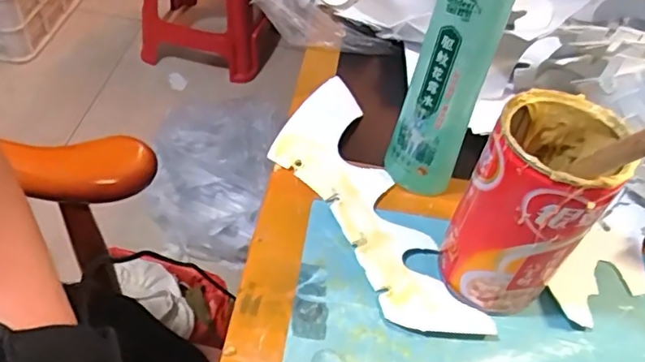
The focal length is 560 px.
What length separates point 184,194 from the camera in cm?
121.4

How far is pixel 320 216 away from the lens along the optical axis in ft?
1.214

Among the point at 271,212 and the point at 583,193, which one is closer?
the point at 583,193

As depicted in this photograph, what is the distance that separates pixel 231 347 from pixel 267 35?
132.2cm

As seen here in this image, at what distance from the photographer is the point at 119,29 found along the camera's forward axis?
1.713m

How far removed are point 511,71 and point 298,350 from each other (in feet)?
0.849

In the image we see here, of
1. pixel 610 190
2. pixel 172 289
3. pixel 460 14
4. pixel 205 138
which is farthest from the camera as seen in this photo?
pixel 205 138

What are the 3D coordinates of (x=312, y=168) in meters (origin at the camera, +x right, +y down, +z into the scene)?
(-0.007, -0.009, 0.390)

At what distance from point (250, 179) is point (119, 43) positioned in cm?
77.0

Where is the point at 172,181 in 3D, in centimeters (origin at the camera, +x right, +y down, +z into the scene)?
(-32.7, 0.1, 122.2)

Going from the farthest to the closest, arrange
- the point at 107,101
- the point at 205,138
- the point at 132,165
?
the point at 107,101, the point at 205,138, the point at 132,165

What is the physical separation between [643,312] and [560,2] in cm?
22.4

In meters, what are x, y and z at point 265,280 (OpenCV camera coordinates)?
(-0.034, 0.059, 0.333)

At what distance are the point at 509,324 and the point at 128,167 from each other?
35.7cm

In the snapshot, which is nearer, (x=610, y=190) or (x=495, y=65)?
(x=610, y=190)

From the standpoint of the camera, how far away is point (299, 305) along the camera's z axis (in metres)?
0.326

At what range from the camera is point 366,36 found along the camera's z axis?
0.487 metres

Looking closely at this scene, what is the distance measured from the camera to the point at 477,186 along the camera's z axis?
0.293 meters

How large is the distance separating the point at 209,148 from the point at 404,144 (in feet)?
2.789

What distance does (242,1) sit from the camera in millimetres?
1348

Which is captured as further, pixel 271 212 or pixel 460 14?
pixel 271 212

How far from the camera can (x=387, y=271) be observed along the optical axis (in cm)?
33.6

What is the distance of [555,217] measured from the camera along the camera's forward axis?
10.31 inches
